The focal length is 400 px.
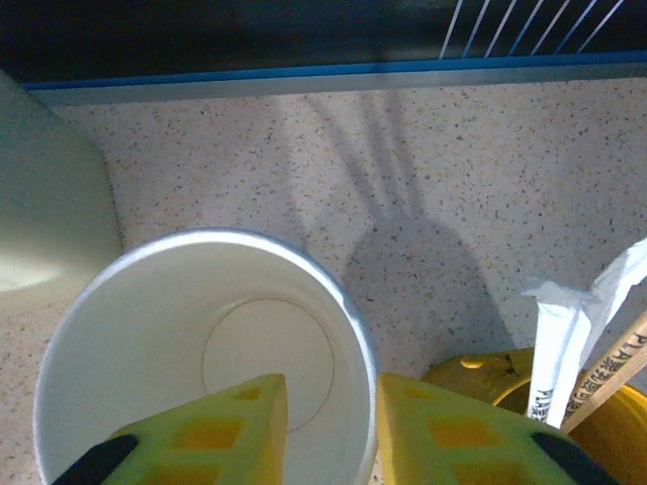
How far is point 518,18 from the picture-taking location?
0.282 meters

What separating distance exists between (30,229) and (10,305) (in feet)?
0.253

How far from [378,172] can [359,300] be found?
95 mm

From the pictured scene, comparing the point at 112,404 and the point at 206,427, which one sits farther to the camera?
the point at 112,404

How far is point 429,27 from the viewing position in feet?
0.951

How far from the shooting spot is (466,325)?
0.266 meters

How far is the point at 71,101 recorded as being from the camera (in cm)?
31.5

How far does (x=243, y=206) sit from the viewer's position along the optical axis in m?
0.289

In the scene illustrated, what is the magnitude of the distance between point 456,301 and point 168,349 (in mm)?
191

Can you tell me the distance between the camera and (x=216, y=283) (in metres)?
0.146

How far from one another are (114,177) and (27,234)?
0.375ft

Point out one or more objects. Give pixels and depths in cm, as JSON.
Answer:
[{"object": "yellow pail", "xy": [611, 445], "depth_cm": 18.1}]

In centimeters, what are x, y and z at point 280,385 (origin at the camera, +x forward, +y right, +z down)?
(8.5, -1.0, 3.0)

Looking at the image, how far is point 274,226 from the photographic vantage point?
11.21 inches

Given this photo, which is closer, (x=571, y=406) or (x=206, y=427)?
(x=206, y=427)

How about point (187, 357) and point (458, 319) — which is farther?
point (458, 319)

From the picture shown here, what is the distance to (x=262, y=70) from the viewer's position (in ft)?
1.047

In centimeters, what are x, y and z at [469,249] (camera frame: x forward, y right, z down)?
(27.7, 10.1, 0.2)
